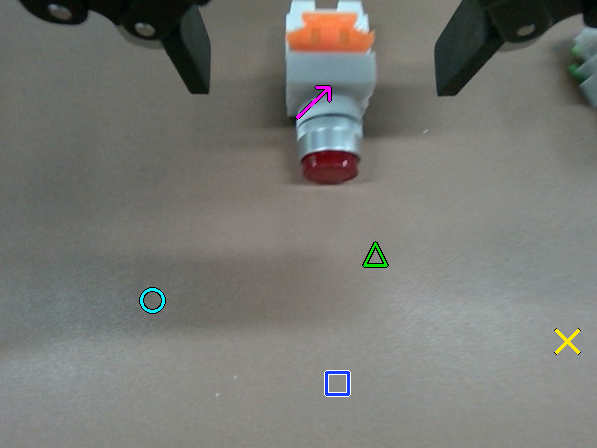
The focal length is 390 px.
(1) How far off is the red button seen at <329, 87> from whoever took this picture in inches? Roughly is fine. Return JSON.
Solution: {"value_in": 6}
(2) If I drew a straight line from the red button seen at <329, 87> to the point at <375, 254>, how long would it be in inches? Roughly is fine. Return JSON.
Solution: {"value_in": 3}
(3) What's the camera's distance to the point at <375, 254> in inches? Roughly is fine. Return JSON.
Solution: {"value_in": 7}
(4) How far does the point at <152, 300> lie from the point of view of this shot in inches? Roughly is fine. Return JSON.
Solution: {"value_in": 6}
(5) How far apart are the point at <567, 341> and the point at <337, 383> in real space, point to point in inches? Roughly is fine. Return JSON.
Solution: {"value_in": 4}
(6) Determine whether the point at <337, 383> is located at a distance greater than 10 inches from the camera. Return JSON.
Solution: {"value": false}
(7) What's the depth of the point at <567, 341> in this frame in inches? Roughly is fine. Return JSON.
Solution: {"value_in": 6}
